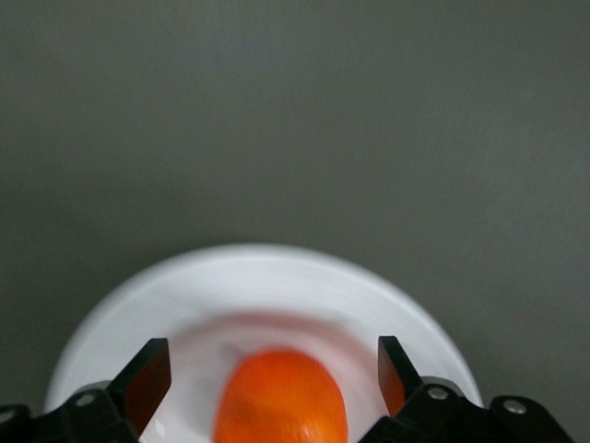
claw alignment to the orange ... right by 0.1 in / down by 0.6 in
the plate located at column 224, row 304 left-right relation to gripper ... left
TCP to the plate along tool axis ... 0.7 in
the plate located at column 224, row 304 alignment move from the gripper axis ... left by 1.0 in / up by 0.8 in
